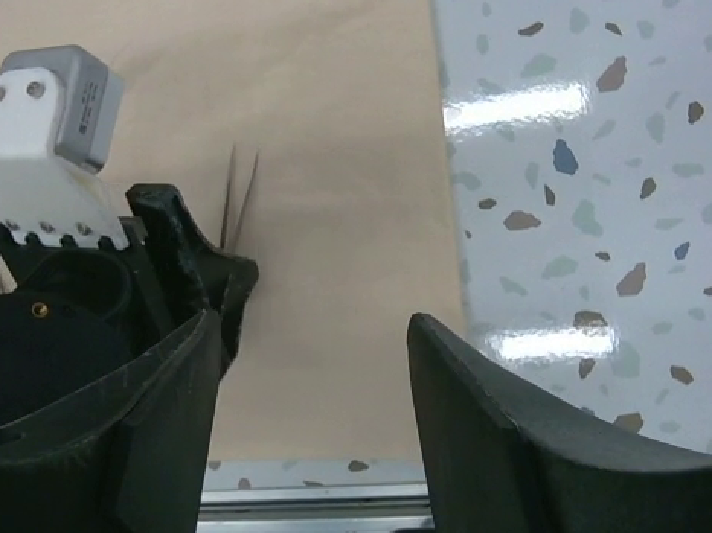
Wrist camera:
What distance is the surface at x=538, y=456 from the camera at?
~7 cm
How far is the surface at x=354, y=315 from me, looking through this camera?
~38 cm
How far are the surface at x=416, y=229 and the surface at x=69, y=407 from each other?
~30 cm
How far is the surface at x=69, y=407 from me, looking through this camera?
~9 cm
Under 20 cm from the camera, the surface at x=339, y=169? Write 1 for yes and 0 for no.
0
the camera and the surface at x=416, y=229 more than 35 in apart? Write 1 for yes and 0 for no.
0
